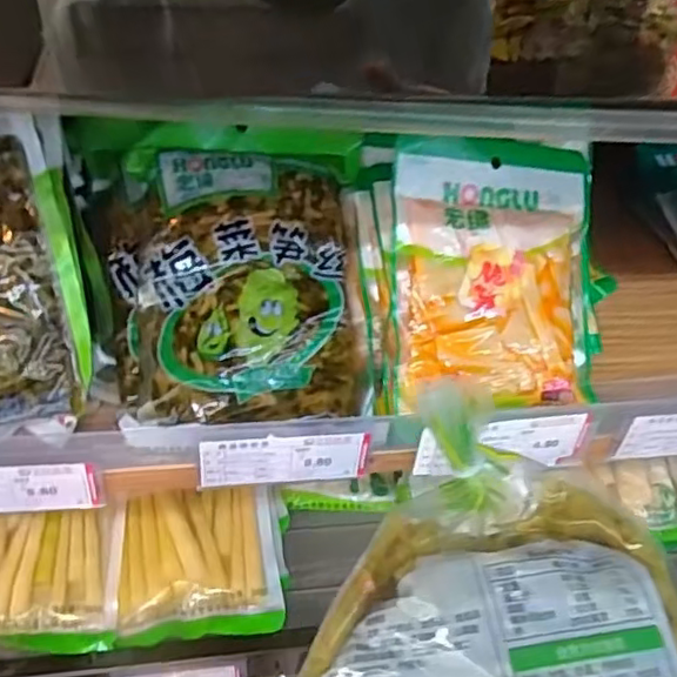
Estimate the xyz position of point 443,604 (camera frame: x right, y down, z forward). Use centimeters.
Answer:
(2.9, 7.4, 19.2)

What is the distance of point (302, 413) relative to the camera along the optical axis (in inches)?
15.53

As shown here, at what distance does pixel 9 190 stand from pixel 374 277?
0.216m

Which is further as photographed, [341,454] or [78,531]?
[78,531]

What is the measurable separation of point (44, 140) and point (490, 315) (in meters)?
0.272

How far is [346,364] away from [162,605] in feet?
0.905

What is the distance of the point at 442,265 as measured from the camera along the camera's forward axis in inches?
16.67

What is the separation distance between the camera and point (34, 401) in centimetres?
37.9

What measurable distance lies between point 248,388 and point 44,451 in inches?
4.53

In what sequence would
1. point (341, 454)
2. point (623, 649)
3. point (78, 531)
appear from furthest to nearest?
point (78, 531) > point (341, 454) > point (623, 649)

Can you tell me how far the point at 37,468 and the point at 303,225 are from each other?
210 mm

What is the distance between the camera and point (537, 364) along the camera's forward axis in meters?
0.424

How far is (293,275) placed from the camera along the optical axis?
0.432 m

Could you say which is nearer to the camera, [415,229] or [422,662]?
[422,662]

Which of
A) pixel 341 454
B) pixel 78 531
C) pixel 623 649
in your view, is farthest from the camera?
pixel 78 531

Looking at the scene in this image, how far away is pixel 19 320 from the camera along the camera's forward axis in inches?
15.17

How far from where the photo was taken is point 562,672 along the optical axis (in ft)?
0.601

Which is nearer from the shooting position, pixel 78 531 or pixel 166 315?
pixel 166 315

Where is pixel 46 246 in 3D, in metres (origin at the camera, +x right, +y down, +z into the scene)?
(-0.162, -0.051, 0.390)

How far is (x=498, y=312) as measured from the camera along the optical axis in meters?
0.423

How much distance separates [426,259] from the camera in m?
0.421

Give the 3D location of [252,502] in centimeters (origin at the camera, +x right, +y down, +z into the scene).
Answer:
(-7.6, 14.4, 61.2)

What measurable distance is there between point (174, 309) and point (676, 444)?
0.323 metres
